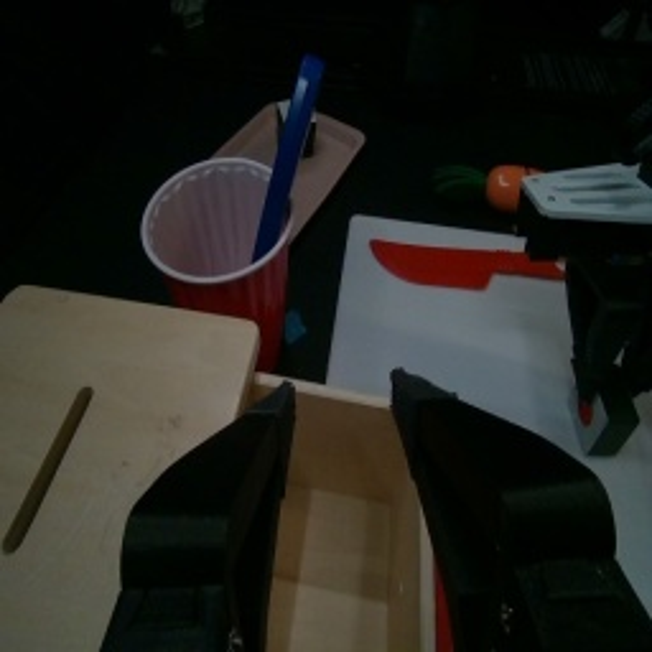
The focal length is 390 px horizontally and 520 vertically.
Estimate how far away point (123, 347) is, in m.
0.19
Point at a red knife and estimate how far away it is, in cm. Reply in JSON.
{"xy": [462, 261], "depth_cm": 36.4}
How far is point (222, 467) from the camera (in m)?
0.09
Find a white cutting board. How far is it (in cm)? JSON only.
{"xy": [485, 345], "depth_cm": 31.6}
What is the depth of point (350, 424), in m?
0.20
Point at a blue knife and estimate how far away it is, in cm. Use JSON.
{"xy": [296, 154], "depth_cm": 22.0}
